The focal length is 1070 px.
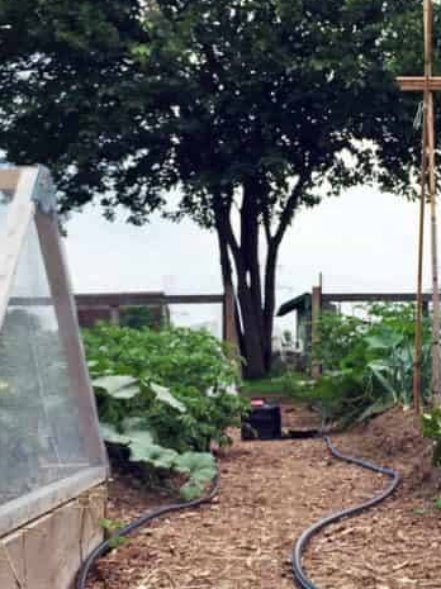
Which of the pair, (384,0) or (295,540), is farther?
(384,0)

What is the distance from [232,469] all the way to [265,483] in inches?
21.5

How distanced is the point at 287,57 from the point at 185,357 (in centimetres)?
734

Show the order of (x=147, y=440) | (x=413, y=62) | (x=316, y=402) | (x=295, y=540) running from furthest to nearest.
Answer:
(x=413, y=62) > (x=316, y=402) > (x=147, y=440) > (x=295, y=540)

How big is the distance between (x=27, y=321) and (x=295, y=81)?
34.0 feet

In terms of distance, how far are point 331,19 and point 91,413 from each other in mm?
9911

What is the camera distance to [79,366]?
13.2 ft

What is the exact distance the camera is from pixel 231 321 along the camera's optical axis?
13.4m

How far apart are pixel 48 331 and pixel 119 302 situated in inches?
362

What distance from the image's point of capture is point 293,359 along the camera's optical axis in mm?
13935

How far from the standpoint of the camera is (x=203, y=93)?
1330cm

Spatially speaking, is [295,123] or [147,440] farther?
[295,123]

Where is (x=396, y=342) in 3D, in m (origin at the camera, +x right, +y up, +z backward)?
(1.34, -0.37, -8.09)

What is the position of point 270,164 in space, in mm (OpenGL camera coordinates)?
(617, 1607, -13124)

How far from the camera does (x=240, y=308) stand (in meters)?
14.7

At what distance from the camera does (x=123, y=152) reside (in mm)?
13846

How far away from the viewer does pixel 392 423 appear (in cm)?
723

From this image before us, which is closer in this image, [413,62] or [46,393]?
[46,393]

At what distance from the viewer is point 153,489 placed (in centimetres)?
535

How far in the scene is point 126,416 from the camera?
542cm

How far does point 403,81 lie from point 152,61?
23.6ft

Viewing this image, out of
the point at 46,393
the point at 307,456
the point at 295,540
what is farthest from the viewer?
the point at 307,456

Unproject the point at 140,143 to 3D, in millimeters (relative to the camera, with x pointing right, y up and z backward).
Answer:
(-1020, 1920, -13667)
